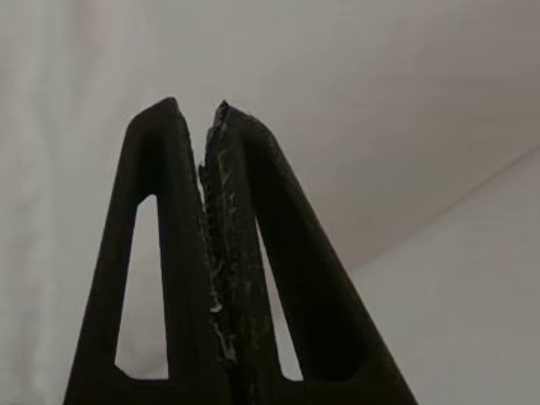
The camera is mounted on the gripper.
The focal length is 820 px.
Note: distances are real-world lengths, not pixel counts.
- the point at x=526, y=144 to the point at x=291, y=59 straight line: 9.5cm
- the point at x=111, y=57 to the point at x=371, y=232 straight line: 10.9cm
- the point at x=475, y=36 to the point at x=51, y=144 straight line: 14.4cm
